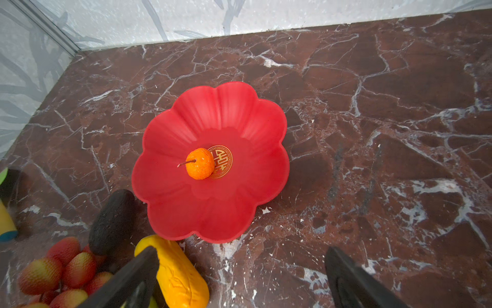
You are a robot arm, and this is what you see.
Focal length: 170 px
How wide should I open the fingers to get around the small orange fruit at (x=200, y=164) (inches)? 1.9
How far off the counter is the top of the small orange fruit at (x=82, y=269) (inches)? 2.3
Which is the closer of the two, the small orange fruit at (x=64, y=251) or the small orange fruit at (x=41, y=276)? small orange fruit at (x=41, y=276)
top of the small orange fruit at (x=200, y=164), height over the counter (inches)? 1.8
